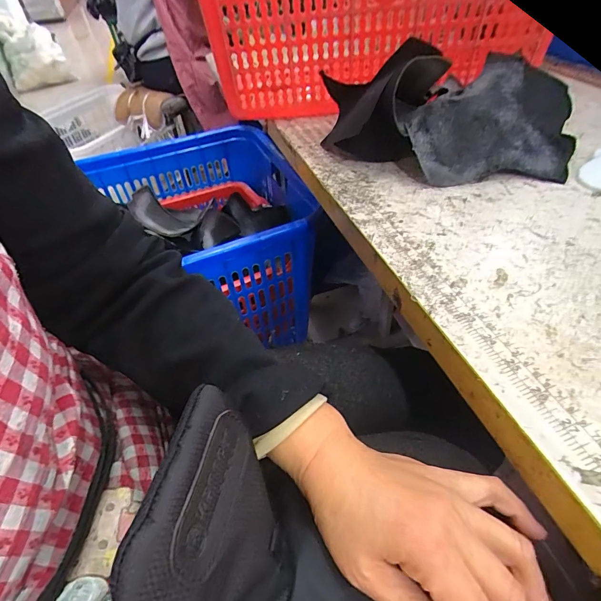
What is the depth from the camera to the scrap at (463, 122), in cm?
46.1
